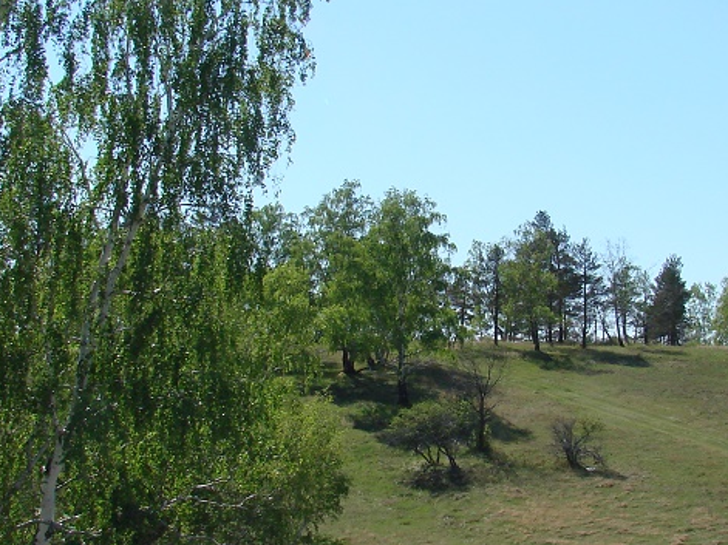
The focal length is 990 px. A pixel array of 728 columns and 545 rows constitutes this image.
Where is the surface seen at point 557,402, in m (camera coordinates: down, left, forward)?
(9.79, -14.56, 73.81)

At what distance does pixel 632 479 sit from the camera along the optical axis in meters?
54.5

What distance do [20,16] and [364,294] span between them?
53684 mm

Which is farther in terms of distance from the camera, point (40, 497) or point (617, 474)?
point (617, 474)

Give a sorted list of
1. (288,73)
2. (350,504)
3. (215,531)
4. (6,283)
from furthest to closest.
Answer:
(350,504)
(215,531)
(288,73)
(6,283)

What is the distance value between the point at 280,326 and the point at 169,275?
5739 millimetres

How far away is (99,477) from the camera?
18.7m

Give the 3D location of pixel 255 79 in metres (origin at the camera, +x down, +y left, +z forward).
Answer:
(-3.83, 2.13, 19.92)

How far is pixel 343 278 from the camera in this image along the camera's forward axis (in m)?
72.4

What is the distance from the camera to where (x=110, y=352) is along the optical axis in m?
17.9

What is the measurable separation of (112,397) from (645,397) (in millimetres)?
64510

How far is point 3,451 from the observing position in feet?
58.1

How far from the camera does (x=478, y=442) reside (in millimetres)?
61707

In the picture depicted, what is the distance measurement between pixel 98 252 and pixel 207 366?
283 centimetres

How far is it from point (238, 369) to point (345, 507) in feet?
113

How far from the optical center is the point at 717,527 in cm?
4559

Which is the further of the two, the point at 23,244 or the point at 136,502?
the point at 136,502

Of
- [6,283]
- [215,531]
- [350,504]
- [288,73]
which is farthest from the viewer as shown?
[350,504]

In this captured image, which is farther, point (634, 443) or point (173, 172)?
point (634, 443)

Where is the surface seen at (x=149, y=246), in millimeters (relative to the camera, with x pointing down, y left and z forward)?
(-470, 3871, 18288)

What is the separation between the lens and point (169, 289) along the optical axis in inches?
721

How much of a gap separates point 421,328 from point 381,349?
164 inches

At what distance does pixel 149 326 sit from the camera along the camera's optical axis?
59.3 ft
